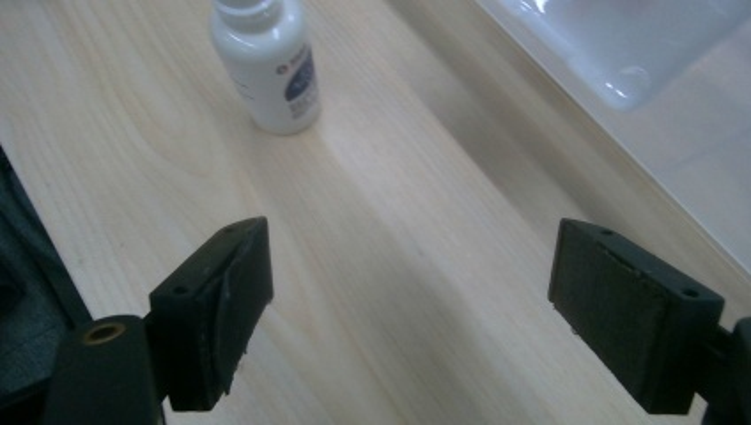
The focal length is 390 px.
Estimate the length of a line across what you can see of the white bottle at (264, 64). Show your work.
Physical size ≈ 2.8 cm
Edges: (227, 71), (310, 57)
Apparent size = √((310 - 227)² + (71 - 57)²) = 84 px
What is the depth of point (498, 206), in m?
0.159
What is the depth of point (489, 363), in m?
0.142
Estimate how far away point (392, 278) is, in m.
0.149
